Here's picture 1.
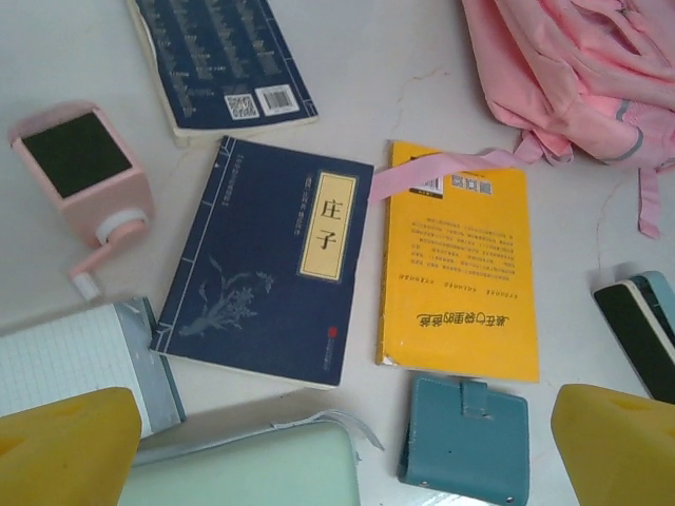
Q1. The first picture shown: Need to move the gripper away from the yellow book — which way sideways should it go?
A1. left

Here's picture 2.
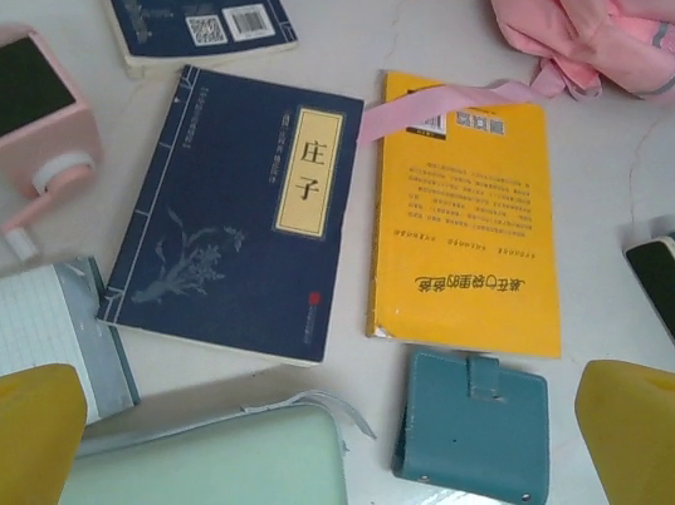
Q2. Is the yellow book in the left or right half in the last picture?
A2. right

